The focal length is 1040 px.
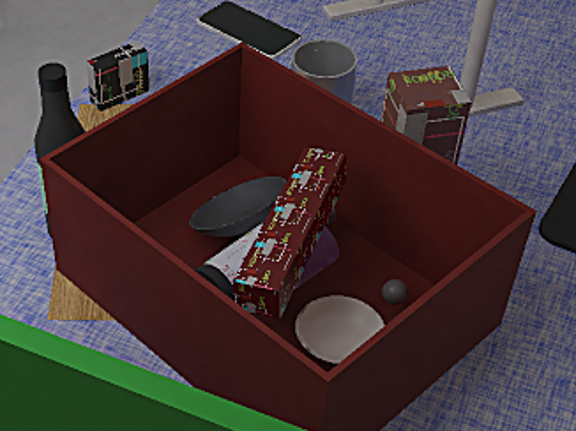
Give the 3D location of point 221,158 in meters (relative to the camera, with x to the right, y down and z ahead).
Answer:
(-0.084, -0.072, 1.317)

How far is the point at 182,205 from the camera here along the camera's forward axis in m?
1.272

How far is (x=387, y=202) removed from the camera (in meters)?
1.186

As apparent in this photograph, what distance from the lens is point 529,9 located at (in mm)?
1619

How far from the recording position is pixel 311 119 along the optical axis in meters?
1.206

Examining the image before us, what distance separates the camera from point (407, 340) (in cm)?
97.4

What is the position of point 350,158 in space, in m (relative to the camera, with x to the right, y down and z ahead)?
(0.069, -0.064, 1.193)

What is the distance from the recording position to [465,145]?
1.385 m

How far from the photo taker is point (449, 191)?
1.110 meters

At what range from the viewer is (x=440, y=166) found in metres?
1.101

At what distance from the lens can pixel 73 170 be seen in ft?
3.641

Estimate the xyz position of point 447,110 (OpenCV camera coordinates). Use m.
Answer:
(0.167, -0.111, 1.146)
